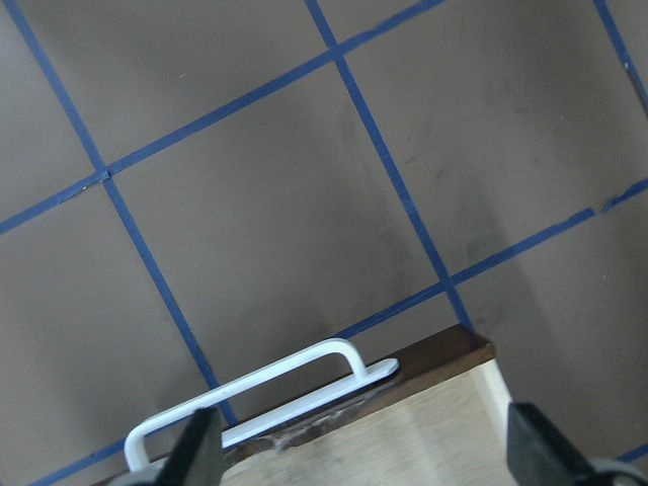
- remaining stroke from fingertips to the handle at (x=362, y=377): 140 mm.
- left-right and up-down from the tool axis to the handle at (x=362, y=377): Right: 11 mm, down: 41 mm.
